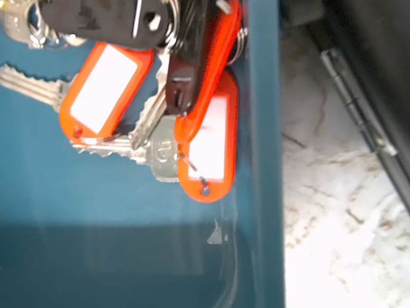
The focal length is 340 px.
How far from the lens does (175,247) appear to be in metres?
0.152

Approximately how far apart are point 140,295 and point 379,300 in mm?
103

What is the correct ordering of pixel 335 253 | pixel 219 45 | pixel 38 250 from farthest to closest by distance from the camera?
pixel 38 250, pixel 335 253, pixel 219 45

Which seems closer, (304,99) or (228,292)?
(304,99)

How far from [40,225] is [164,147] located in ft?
0.222

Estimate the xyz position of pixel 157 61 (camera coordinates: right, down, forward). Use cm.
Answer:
(-1.8, -3.4, 13.6)

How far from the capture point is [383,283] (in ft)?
0.444

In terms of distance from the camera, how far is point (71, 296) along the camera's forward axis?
0.541 feet

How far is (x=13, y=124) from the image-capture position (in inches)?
6.11

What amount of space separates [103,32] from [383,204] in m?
0.123

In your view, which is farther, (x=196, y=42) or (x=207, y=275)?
(x=207, y=275)

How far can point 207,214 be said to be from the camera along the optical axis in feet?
0.477

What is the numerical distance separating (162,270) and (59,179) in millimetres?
58

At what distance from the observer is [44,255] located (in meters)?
0.164

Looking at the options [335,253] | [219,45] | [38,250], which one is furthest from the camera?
[38,250]

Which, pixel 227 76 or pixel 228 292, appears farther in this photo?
pixel 228 292

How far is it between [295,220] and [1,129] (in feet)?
0.428

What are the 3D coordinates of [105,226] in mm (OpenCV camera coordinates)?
(-43, 29, 157)

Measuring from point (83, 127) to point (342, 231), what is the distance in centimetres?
11.1

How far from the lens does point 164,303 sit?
0.515 ft

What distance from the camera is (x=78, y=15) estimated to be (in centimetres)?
12.7

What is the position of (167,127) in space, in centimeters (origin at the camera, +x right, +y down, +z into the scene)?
(-1.4, -1.1, 14.1)

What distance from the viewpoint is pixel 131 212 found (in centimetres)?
15.3
